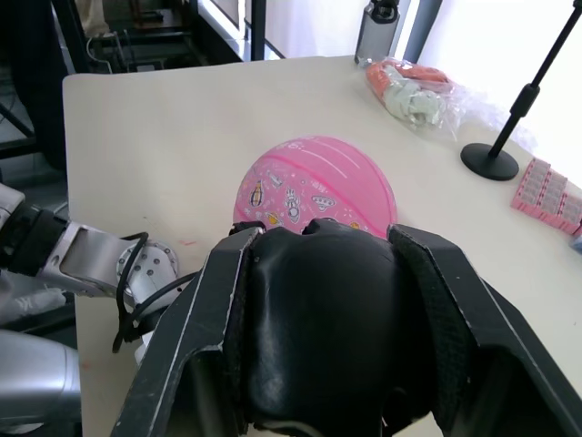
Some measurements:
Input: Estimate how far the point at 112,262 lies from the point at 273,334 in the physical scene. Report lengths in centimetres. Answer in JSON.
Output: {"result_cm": 31.5}
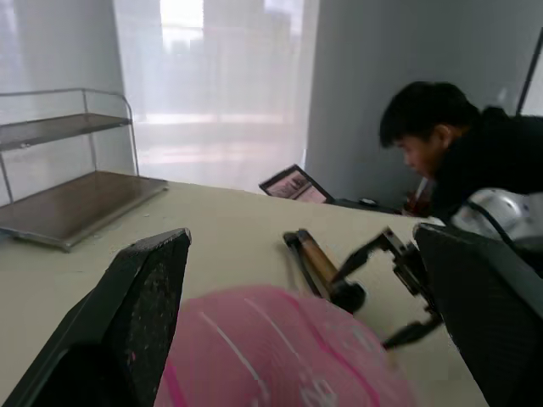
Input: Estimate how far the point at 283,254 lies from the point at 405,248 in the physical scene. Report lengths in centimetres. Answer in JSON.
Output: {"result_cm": 20.6}
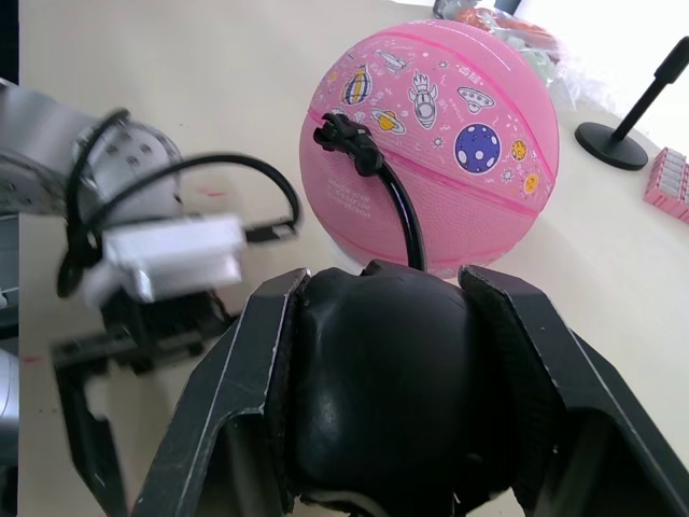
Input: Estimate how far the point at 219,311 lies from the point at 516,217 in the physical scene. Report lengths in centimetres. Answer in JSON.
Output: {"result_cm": 17.8}
